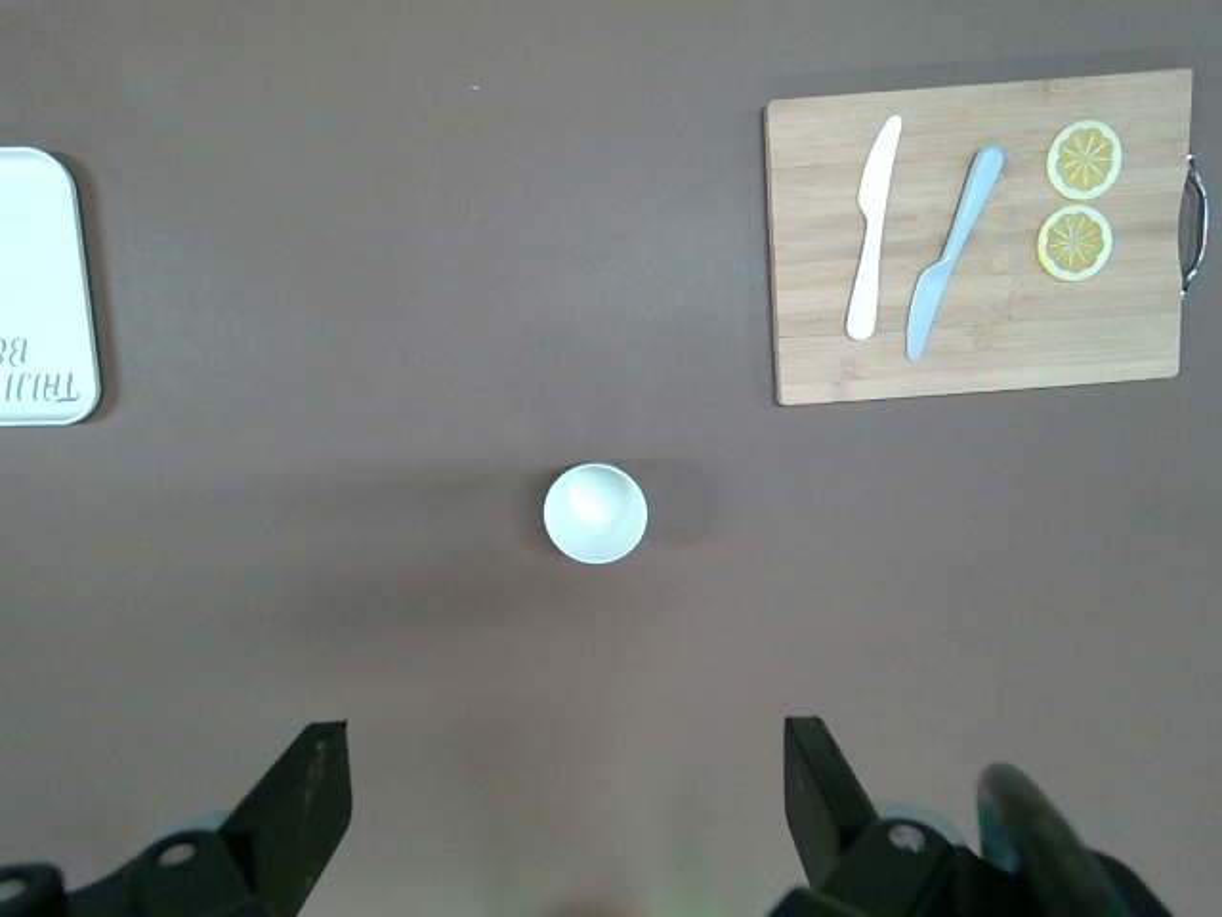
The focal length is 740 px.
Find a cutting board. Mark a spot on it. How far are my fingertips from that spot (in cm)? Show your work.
Where the fingertips would meet: at (566, 730), depth ≈ 16.4 cm
Cutting board: at (1012, 325), depth ≈ 59.8 cm
Ahead = object depth − fingertip depth = 59.8 − 16.4 = 43.4 cm
Right of the fingertips ≈ 33.4 cm
Down from the fingertips ≈ -17.0 cm
Straight-line distance = √(ahead² + right² + down²) = √(43.4² + 33.4² + (-17.0)²) = 57.3 cm
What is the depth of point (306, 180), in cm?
59.5
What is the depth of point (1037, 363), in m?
0.602
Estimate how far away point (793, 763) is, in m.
0.144
